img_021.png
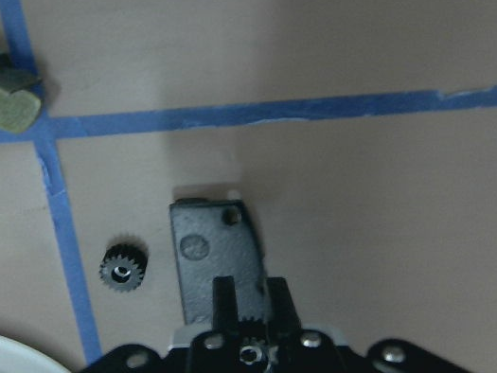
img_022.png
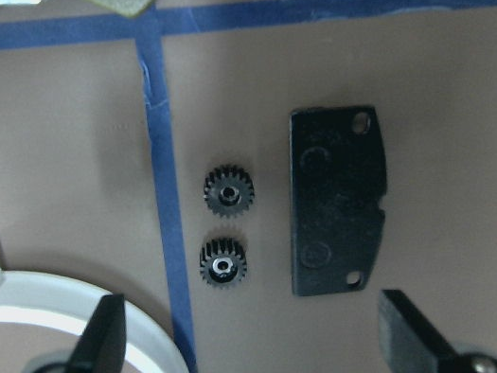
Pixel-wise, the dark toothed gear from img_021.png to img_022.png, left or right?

Right

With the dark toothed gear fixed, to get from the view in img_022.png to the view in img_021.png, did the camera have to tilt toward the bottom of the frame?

No

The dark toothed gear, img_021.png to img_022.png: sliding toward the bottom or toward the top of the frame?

Toward the top

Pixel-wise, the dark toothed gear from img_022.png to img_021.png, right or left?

Left

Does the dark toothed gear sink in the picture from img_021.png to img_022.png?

No

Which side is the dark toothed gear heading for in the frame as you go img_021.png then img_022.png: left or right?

Right

